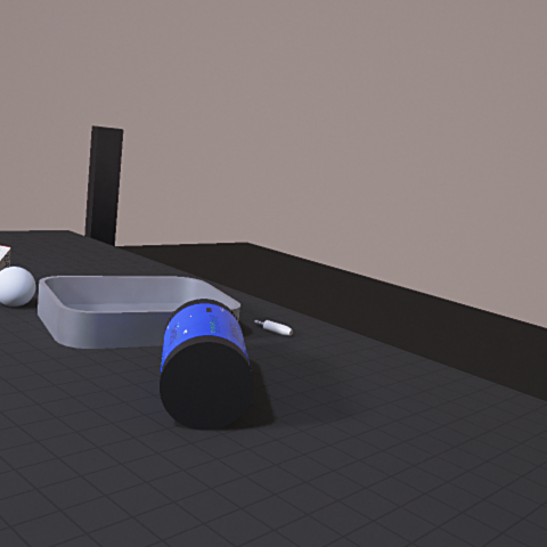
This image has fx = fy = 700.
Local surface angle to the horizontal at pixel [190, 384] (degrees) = 90
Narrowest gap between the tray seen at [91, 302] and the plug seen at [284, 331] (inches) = 1.2
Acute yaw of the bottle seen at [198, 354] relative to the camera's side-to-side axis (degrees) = 83
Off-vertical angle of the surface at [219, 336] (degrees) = 79
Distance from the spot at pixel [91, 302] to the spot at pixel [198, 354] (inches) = 12.0
